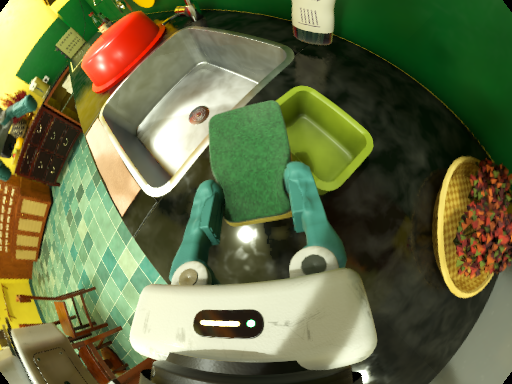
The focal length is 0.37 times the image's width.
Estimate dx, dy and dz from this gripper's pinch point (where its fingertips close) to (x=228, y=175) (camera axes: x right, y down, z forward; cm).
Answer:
(-1.7, -0.7, 0.3)

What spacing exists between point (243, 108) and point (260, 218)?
88 millimetres

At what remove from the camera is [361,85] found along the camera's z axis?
265 millimetres

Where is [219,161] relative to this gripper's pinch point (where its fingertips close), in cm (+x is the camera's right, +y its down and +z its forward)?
(-2.4, -1.8, 0.8)

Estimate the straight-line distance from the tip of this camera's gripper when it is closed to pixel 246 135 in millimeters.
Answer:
39

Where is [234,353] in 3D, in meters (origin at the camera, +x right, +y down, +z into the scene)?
(-0.005, 0.038, 0.032)

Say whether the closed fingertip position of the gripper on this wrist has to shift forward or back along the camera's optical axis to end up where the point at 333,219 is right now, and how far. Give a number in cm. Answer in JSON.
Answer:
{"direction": "forward", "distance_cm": 11.0}

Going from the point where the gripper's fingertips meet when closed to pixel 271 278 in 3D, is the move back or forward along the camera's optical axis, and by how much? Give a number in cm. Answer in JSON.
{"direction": "forward", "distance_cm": 10.8}

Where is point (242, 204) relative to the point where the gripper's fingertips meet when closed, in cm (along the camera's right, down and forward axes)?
(-0.7, 1.2, -0.3)

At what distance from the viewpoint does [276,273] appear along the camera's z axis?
0.232m

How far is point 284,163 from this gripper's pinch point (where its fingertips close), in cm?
2.5

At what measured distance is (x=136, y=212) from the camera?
29.3 cm

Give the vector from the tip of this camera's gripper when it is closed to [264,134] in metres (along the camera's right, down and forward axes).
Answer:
(0.008, -0.037, 0.007)

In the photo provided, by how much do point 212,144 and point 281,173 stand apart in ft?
0.189

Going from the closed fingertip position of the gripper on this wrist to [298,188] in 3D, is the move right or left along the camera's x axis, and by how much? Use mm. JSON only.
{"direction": "right", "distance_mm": 24}

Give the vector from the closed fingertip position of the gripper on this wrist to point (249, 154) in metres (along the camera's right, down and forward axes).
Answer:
(-0.003, -0.022, 0.005)

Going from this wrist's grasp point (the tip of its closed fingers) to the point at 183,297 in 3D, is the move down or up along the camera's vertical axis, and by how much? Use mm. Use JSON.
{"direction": "down", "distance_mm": 35}

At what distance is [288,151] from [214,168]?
0.052m

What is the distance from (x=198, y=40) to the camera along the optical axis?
1.491ft

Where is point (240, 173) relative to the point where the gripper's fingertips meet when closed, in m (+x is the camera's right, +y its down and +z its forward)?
(-0.009, -0.008, 0.003)
